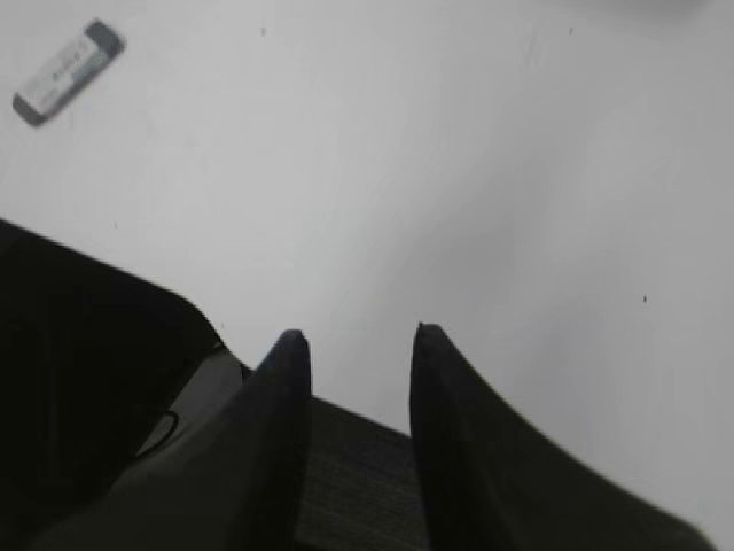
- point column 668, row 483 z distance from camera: 35.2 centimeters.
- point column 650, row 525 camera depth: 5.8 centimeters.
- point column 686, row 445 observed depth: 34.8 centimeters.
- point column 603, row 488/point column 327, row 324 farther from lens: Point column 327, row 324.
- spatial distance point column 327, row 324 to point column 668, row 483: 23.6 centimeters.
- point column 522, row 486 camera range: 6.6 centimeters.
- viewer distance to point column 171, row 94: 28.7 centimeters.
